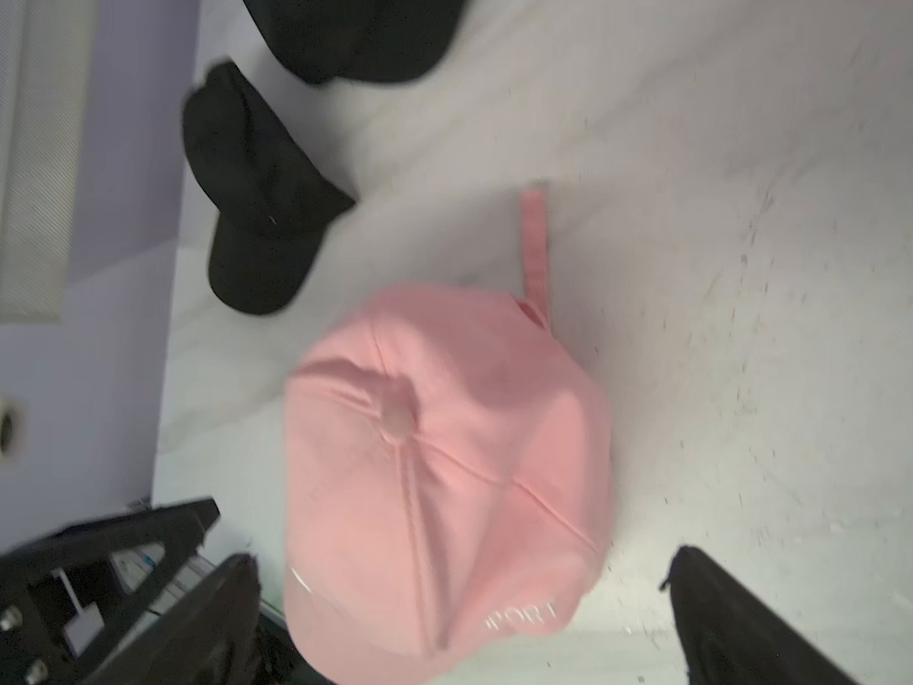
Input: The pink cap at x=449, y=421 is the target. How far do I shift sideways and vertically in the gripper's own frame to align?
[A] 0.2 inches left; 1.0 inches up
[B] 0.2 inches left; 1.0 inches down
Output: B
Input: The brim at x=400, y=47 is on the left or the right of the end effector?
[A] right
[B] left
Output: B
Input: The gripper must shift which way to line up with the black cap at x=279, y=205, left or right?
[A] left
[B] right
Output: A
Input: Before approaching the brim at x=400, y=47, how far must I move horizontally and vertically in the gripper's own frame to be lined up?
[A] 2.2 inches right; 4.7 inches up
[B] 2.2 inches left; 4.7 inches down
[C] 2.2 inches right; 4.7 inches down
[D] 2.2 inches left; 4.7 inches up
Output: D
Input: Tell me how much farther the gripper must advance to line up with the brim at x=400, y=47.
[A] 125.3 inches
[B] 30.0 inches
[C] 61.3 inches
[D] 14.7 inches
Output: D
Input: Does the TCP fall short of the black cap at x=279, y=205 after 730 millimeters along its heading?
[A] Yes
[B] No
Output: B
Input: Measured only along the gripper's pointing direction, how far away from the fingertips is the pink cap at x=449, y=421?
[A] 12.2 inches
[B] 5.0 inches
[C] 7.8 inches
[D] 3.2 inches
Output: D
